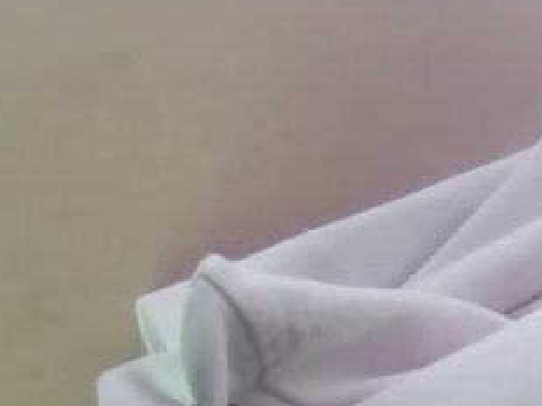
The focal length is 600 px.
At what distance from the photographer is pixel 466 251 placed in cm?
21.4

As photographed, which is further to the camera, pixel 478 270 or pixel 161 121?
pixel 161 121

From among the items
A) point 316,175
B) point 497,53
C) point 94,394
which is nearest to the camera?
point 94,394

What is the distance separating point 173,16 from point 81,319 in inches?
5.93

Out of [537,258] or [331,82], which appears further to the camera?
[331,82]

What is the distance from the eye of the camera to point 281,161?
25.0 centimetres

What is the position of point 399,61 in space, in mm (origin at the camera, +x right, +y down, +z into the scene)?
(63, -69, 284)

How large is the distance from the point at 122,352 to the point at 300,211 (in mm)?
89

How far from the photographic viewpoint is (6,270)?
21.2cm

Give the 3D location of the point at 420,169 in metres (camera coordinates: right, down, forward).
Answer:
(0.066, -0.015, 0.259)

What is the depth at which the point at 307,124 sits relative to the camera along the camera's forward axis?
260 mm

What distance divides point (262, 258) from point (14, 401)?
104 millimetres

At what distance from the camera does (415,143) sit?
26.4cm

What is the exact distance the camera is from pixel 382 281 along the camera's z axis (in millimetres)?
212

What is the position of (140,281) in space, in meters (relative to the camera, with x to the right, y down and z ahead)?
(-0.049, 0.029, 0.219)

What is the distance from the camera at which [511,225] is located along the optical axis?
0.723ft

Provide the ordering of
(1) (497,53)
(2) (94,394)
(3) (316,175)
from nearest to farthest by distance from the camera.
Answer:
(2) (94,394)
(3) (316,175)
(1) (497,53)

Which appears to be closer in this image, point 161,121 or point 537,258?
point 537,258

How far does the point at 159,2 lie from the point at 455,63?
0.149m

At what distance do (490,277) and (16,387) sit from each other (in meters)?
0.175

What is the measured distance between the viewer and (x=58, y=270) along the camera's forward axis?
21.6 cm

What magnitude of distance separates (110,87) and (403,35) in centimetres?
14.6

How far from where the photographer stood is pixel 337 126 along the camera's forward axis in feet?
0.858
